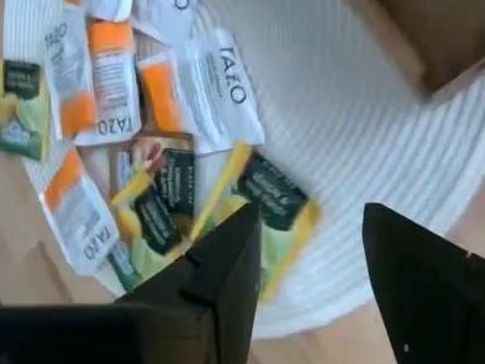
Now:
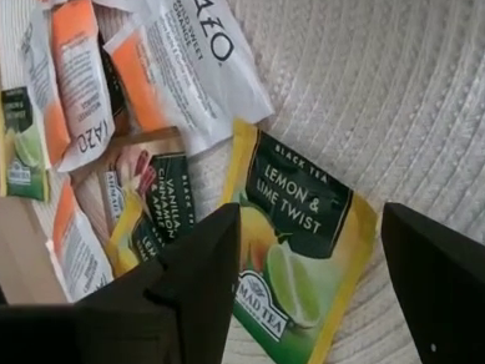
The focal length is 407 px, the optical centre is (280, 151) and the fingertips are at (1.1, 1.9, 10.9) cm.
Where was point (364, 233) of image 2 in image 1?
[311, 219]
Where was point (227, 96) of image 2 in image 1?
[234, 124]
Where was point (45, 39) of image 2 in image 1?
[83, 42]
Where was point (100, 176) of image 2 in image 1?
[111, 153]
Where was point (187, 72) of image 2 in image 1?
[206, 101]
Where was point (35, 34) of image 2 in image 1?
[70, 33]
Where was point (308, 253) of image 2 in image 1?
[276, 227]
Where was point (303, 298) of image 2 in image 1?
[268, 252]
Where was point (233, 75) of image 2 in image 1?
[243, 113]
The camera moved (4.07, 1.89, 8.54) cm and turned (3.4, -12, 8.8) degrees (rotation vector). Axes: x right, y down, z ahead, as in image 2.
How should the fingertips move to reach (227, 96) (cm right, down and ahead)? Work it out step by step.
Same point in image 1: (234, 124)
Lens distortion: small
Corrected for the turn = (234, 124) rotated by (-3.4, 12, -8.8) degrees = (318, 149)
Parallax in x = 318 - 227 = 91 px
Pixels from centre = 318 - 280 = 38 px
Depth = (focal length × move right - pixels from centre × move ahead) / parallax = (407 × 4.07 - 38 × 8.54) / 91 = (1656.49 - 324.52) / 91 = 1331.97 / 91 = 14.6 cm
Right of the camera = (x - centre x) × depth / focal length = (227 - 280) × 14.6 / 407 = -1.9 cm
Down from the camera = (y - centre y) × depth / focal length = (96 - 151) × 14.6 / 407 = -2.0 cm
Offset = (right, down, depth) - fingertips = (-1.9, -2.0, 14.6) - (1.1, 1.9, 10.9) = (-3.0, -3.9, 3.7) cm
Between the fingers? no
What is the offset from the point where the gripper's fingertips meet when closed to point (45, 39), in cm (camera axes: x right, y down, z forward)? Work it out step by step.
Same point in image 1: (83, 42)
Lens distortion: small
Corrected for the turn = (83, 42) rotated by (-3.4, 12, -8.8) degrees = (170, 97)
Parallax in x = 170 - 45 = 125 px
Pixels from centre = 170 - 280 = -110 px
Depth = (focal length × move right - pixels from centre × move ahead) / parallax = (407 × 4.07 - (-110) × 8.54) / 125 = (1656.49 - (-939.4)) / 125 = 2595.89 / 125 = 20.8 cm
Right of the camera ≈ -12.2 cm
Down from the camera ≈ -5.8 cm
Offset = (right, down, depth) - fingertips = (-12.2, -5.8, 20.8) - (1.1, 1.9, 10.9) = (-13.3, -7.7, 9.9) cm
Between the fingers? no
